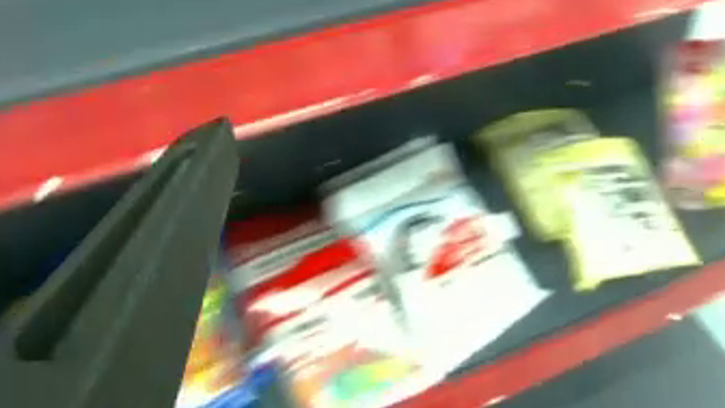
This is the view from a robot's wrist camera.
**Report the point-to-point distance between point [52, 169] and point [255, 33]. Use centimeters. A rough figure will do.**
approximately 11cm

**Is the distance from the camera to point [313, 214] smaller than the distance from the camera to point [337, 72]?**
nope

**Quick one: point [154, 1] or point [464, 281], which is farther out from the camera?**
point [464, 281]

**Ranking point [255, 33] and point [288, 322] by distance from the camera, which comes out farther?**
point [288, 322]

**What's the z-distance of point [52, 169] from the camera (centimeters)? A rough figure will do.**
approximately 34cm

**Measure point [313, 214] to point [288, 322], straight line. Use centimeters. A rough figure will do.**
approximately 15cm

**Quick check: how far is point [337, 72] from point [154, 1] (centimeters)? A rough figure will do.**
approximately 11cm

